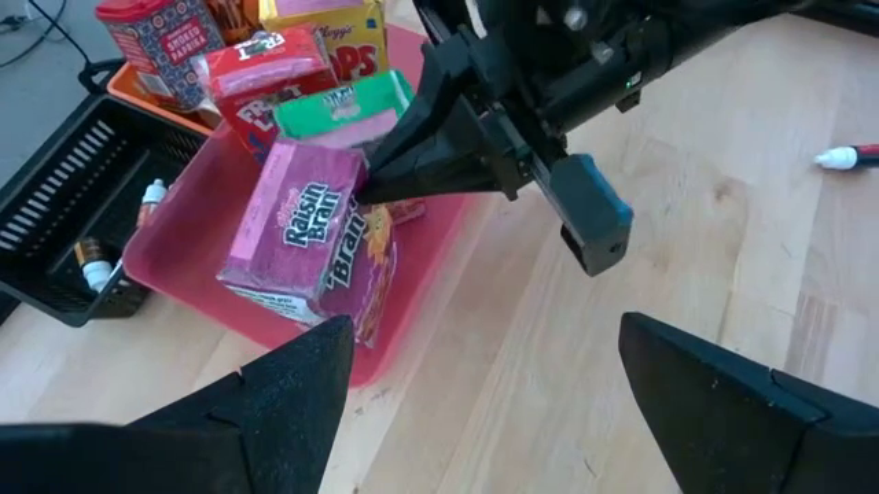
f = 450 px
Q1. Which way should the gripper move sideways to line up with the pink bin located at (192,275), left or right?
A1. left

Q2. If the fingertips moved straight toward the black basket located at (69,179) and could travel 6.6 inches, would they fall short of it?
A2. yes

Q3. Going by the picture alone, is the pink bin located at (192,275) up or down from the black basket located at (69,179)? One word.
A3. down

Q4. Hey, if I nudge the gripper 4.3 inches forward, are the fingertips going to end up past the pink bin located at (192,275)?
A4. no

